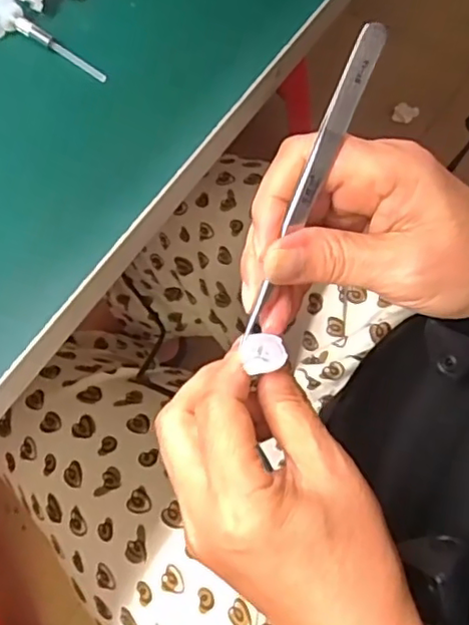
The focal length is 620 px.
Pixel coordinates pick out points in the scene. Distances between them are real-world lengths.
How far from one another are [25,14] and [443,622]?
1.117 feet

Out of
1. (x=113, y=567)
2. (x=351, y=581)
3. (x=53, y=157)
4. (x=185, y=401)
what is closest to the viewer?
(x=351, y=581)

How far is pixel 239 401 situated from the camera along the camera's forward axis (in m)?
0.245

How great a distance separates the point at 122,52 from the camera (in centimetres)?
29.8

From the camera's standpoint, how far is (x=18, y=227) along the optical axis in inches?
11.02

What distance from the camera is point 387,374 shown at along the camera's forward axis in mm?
437

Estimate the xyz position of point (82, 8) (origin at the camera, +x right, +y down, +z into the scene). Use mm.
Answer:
(-77, -155, 308)

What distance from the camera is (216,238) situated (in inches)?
21.28

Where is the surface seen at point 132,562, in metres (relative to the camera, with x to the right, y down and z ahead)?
(-0.067, 0.165, 0.422)

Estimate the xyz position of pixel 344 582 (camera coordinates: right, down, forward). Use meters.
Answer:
(0.039, 0.095, 0.225)

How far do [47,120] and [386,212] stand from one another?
6.60 inches

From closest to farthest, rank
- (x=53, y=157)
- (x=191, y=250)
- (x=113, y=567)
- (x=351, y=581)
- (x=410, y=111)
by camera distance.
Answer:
(x=351, y=581) < (x=53, y=157) < (x=113, y=567) < (x=191, y=250) < (x=410, y=111)

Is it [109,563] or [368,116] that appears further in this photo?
[368,116]

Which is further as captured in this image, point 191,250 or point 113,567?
point 191,250

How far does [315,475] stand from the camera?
242 mm

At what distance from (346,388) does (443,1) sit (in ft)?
3.190

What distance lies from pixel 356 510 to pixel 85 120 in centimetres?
21.0

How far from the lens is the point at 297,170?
229 mm

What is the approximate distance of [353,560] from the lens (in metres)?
0.228

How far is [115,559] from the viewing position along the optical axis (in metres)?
0.429

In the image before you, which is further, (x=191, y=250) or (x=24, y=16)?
(x=191, y=250)

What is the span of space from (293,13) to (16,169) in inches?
6.25

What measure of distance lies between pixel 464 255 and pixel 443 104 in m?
1.102
